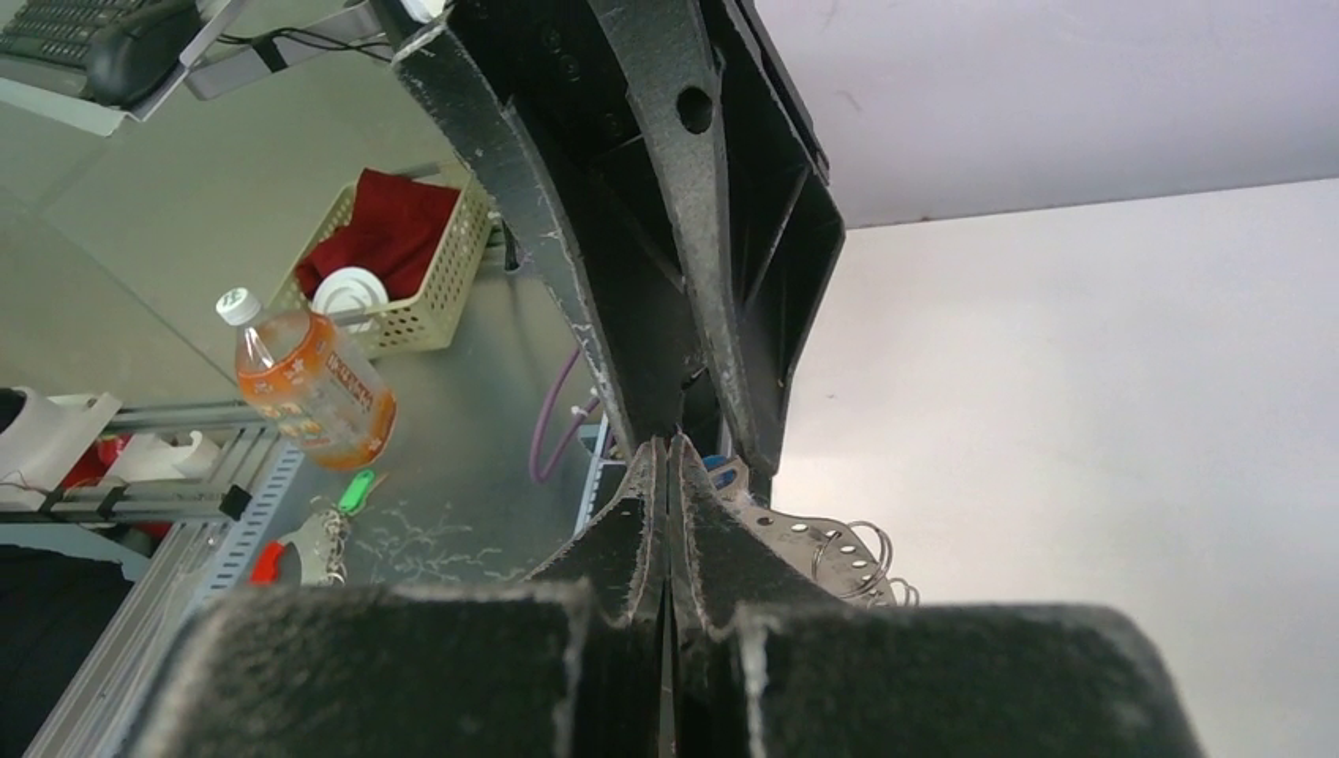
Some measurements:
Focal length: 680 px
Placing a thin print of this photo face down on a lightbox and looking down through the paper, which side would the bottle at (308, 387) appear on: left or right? right
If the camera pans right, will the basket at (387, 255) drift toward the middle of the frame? no
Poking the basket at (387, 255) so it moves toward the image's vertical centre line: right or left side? left
